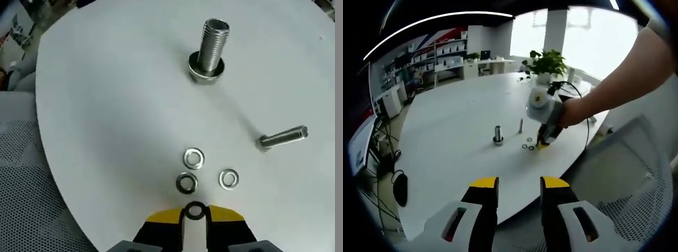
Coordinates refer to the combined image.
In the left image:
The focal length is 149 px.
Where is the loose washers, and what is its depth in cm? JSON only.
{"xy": [193, 158], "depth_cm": 13.2}
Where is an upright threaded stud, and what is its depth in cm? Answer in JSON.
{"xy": [210, 47], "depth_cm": 9.9}
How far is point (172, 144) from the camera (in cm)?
13.3
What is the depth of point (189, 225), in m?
0.122
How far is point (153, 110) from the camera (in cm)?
13.7
